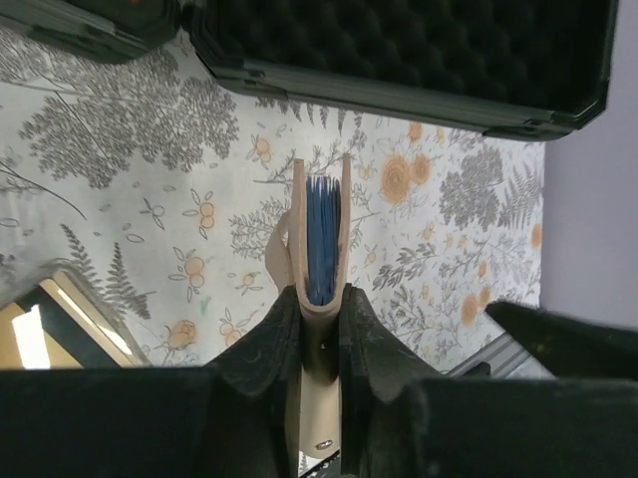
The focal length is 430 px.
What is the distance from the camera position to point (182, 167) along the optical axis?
10.36 inches

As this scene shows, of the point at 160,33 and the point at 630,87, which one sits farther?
the point at 630,87

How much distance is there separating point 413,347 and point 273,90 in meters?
0.321

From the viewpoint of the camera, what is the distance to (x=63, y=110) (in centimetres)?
21.8

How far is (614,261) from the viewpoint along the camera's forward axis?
62.5 cm

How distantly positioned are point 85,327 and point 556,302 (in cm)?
70.4

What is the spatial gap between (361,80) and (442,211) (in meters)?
0.287

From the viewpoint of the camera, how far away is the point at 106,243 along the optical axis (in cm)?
23.7

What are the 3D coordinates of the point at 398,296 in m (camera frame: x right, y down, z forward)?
(0.079, 0.057, 0.424)

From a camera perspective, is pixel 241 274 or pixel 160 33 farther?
pixel 241 274

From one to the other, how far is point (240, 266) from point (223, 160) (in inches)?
2.84

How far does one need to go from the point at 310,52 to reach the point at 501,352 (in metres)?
0.520

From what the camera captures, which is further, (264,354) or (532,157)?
(532,157)

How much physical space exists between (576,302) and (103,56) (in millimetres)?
724

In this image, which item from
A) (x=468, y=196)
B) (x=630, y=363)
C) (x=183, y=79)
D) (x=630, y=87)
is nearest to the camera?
(x=630, y=363)

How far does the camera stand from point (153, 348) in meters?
0.260

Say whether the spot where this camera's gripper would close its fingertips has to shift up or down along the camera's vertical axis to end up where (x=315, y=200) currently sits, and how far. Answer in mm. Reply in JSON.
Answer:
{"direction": "up", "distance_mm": 33}

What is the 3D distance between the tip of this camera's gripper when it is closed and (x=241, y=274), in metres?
0.160

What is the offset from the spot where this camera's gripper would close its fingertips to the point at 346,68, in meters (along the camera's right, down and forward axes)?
(0.013, -0.111, 0.078)

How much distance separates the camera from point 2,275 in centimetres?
20.7

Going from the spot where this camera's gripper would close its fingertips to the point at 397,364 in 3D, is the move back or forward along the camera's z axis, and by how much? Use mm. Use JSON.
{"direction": "back", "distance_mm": 71}

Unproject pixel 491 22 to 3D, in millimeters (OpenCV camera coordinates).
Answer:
(96, -120, 234)

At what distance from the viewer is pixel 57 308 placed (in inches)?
8.66

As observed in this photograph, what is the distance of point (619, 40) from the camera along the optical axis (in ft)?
1.889

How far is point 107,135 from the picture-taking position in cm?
23.3

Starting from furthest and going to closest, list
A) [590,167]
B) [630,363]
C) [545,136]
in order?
[590,167]
[545,136]
[630,363]

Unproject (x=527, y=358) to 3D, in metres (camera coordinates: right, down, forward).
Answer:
(0.325, 0.185, 0.653)
